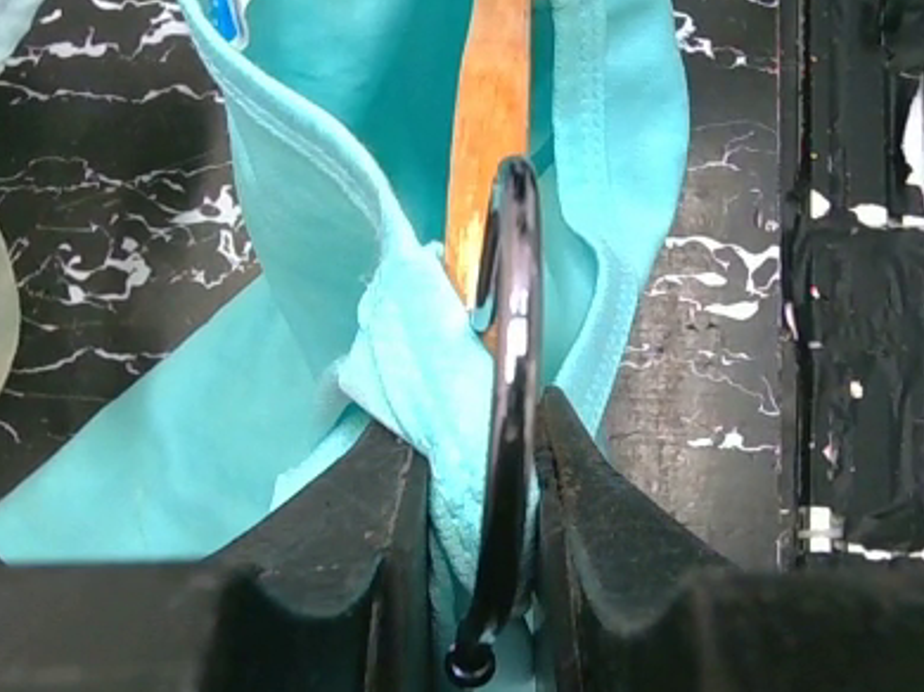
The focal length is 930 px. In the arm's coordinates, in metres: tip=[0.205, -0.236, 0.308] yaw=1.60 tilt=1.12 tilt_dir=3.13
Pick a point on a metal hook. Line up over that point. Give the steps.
Metal hook: pixel (508, 297)
Going straight down, the gripper lands at: (487, 408)
Offset right in the picture ≈ 0.000 m
Offset up in the picture ≈ 0.011 m
Picture right, in the arm's axes = (cos(yaw), sin(yaw)) = (cos(1.60), sin(1.60)) = (-0.029, 1.000)
Picture up, in the arm's axes = (-sin(yaw), cos(yaw)) = (-1.000, -0.029)
Move = offset right * picture right + offset up * picture up = 0.000 * (-0.029, 1.000) + 0.011 * (-1.000, -0.029) = (-0.011, 0.000) m
Goal = tip + move = (0.205, -0.236) + (-0.011, 0.000) = (0.194, -0.236) m
Length of the move = sqrt((-0.011)^2 + 0.000^2) = 0.011 m
Lined up already (within 0.02 m)? 0.011 < 0.02, so yes
